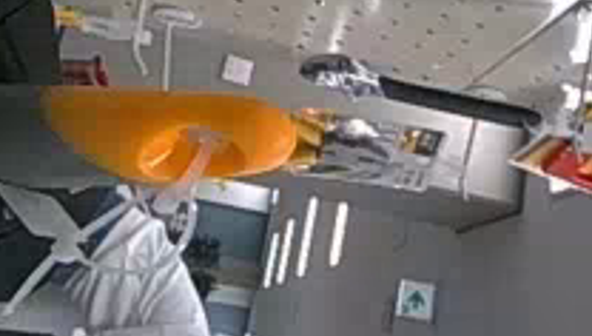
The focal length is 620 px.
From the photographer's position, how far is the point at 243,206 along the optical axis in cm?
560.5

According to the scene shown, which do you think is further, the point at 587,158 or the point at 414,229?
the point at 414,229

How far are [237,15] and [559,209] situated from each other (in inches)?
91.79

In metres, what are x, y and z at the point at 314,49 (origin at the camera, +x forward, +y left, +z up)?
(0.540, -0.017, 0.102)

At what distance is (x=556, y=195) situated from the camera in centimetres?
255.7

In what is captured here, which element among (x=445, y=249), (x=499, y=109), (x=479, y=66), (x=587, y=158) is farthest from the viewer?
(x=445, y=249)

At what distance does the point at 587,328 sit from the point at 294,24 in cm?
201.3

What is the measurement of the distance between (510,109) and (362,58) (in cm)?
20.0

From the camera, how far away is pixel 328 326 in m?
5.27

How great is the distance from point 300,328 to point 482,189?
10.265 feet

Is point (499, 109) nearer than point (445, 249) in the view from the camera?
Yes

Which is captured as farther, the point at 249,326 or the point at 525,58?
the point at 249,326

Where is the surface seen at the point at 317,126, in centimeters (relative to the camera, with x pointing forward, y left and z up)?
(51.5, -1.9, 3.4)

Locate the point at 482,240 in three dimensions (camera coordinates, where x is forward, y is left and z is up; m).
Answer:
(3.111, -0.965, -0.377)

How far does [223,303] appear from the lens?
5664 mm

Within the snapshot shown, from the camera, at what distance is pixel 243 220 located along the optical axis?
5593 millimetres

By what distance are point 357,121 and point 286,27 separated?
0.10 metres

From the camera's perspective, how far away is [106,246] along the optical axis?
168.3 centimetres

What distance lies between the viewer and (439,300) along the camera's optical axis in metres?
3.39

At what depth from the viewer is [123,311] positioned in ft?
5.52

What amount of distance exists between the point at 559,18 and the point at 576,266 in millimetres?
2118

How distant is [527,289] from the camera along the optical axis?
8.343 feet

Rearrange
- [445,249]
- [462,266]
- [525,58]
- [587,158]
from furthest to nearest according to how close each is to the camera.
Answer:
[445,249] > [462,266] > [587,158] > [525,58]
